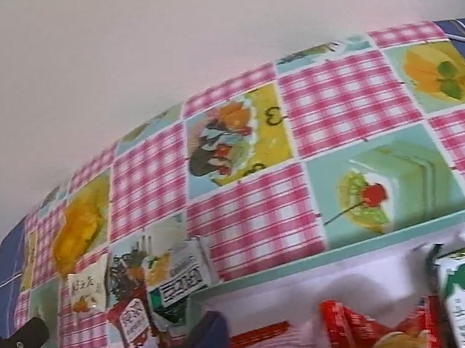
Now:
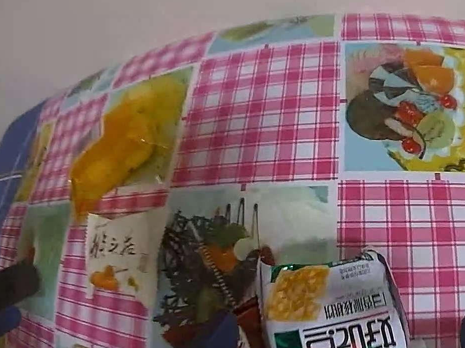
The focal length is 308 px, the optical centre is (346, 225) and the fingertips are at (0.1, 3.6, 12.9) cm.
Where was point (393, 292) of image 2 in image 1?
[205, 254]
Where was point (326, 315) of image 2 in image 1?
[171, 275]
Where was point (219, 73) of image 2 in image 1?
[124, 166]
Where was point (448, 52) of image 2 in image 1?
[247, 96]
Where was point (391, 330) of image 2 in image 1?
[199, 272]
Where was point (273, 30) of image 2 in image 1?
[150, 127]
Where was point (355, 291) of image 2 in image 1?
[182, 258]
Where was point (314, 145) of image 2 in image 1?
[174, 191]
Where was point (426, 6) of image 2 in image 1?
[238, 66]
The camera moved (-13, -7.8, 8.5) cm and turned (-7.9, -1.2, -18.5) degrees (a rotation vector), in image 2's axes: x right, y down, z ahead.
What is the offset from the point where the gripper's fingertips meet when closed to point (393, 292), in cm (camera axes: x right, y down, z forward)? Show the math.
In image 1: (205, 254)
Lens distortion: too large to triangulate
Depth ≈ 14.3 cm
Right of the camera = (x - centre x) × depth / focal length = (393 - 346) × 14.3 / 308 = 2.2 cm
Down from the camera = (y - centre y) × depth / focal length = (292 - 225) × 14.3 / 308 = 3.1 cm
Offset = (right, down, depth) - fingertips = (2.2, 3.1, 14.3) - (0.1, 3.6, 12.9) = (2.1, -0.5, 1.4) cm
Would the fingertips close on that exact spot? maybe
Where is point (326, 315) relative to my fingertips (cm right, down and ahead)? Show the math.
In image 1: (171, 275)
Lens distortion: too large to triangulate
Depth ≈ 13.8 cm
Right of the camera = (x - centre x) × depth / focal length = (326 - 346) × 13.8 / 308 = -0.9 cm
Down from the camera = (y - centre y) × depth / focal length = (315 - 225) × 13.8 / 308 = 4.0 cm
Offset = (right, down, depth) - fingertips = (-0.9, 4.0, 13.8) - (0.1, 3.6, 12.9) = (-1.0, 0.4, 0.9) cm
Would the fingertips close on that exact spot? maybe
